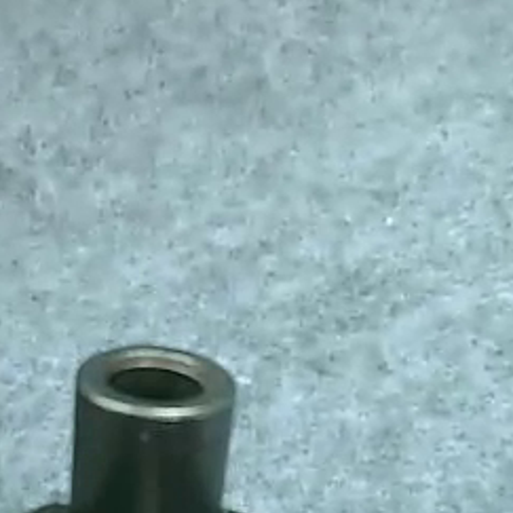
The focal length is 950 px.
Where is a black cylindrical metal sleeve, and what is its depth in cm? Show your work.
Pixel: (153, 406)
Edge pixels: (72, 502), (220, 510)
Span in pixels = √((220 - 72)² + (510 - 502)²) = 148 px
Actual span ≈ 1.7 cm
Distance from the camera = focal length · actual span / span in pixels = 950 · 1.7 / 148 = 10.9 cm
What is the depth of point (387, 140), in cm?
20.2
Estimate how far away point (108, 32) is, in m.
0.22
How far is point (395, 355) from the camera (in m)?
0.19
